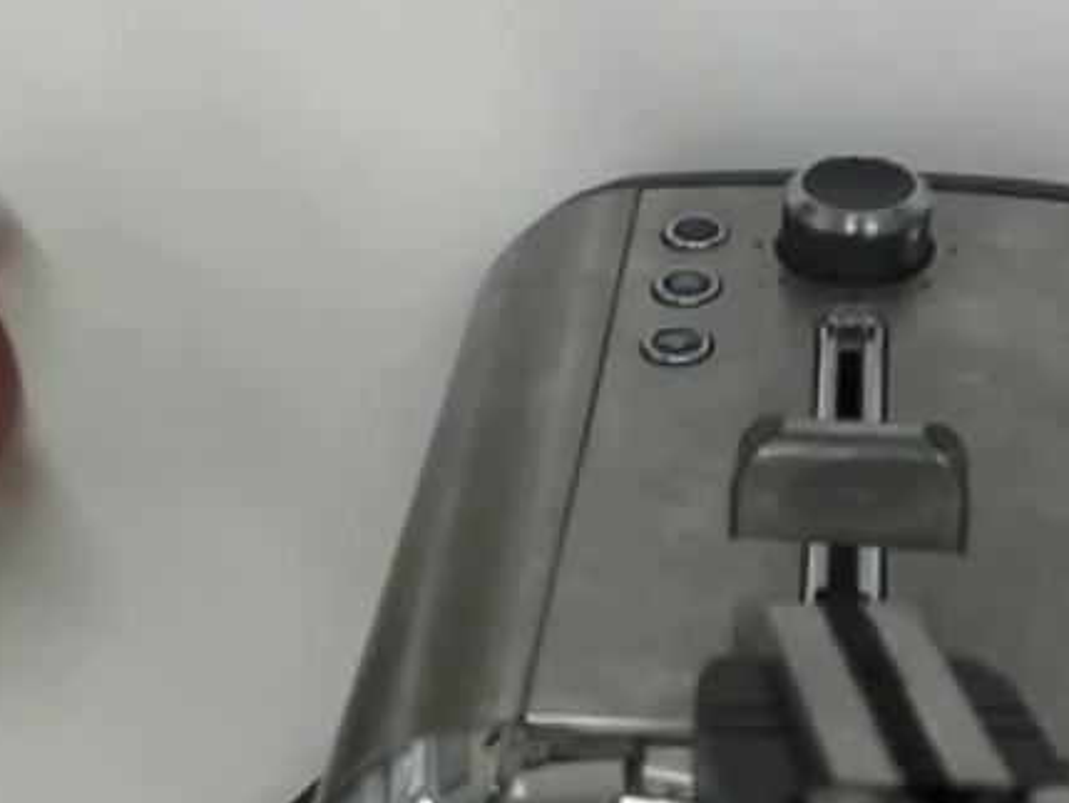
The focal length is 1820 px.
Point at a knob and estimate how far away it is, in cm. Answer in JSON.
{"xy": [856, 220], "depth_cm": 31.5}
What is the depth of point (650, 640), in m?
0.254
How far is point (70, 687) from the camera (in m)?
0.486
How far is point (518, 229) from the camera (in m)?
0.395
